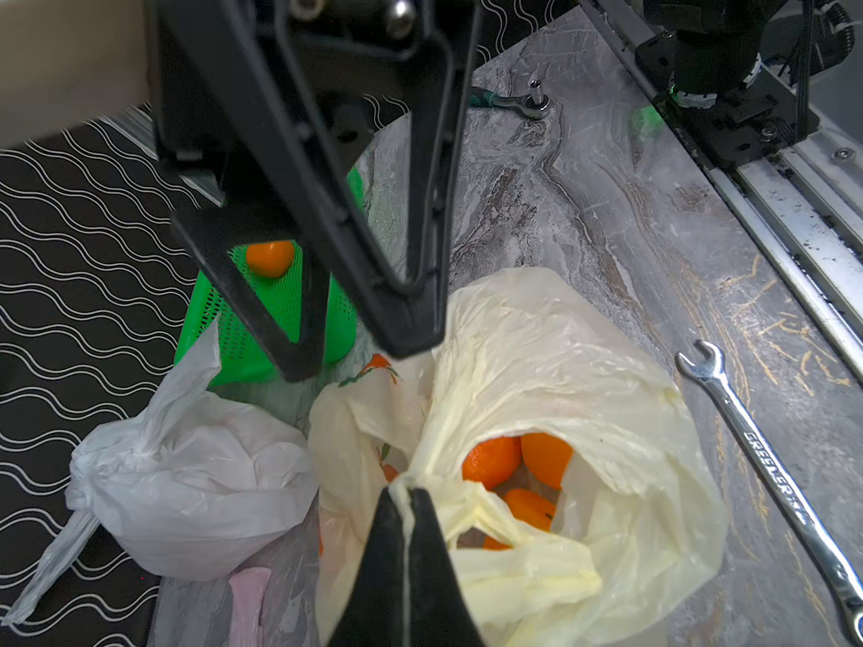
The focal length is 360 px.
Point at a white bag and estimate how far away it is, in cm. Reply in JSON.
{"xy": [194, 479], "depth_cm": 30.8}
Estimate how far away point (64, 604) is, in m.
0.415
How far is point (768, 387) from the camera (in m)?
0.257
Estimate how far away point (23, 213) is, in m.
0.496
